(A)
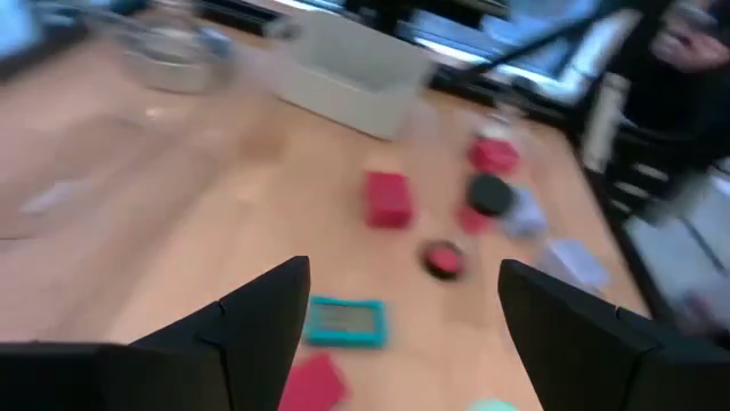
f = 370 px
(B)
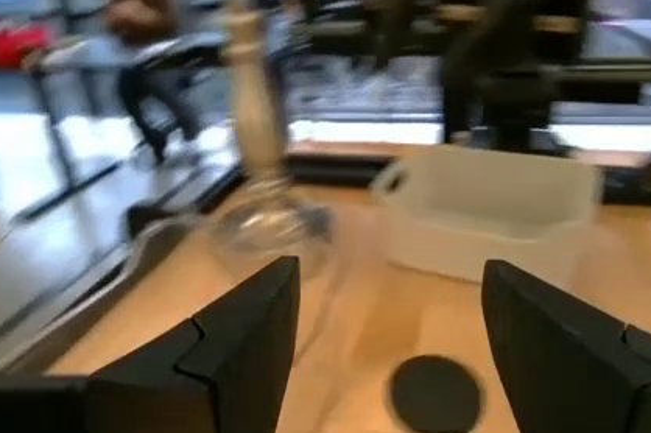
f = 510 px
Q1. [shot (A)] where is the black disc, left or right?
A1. right

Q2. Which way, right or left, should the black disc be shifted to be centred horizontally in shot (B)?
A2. left

